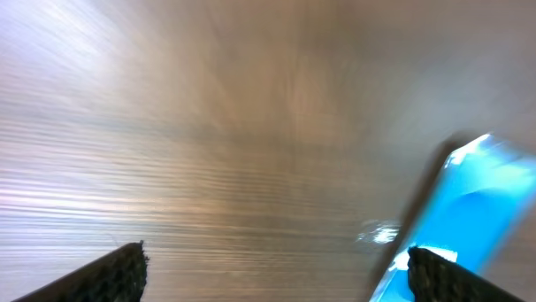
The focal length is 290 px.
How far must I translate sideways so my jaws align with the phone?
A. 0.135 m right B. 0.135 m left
A
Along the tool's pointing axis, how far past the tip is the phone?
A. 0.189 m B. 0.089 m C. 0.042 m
B
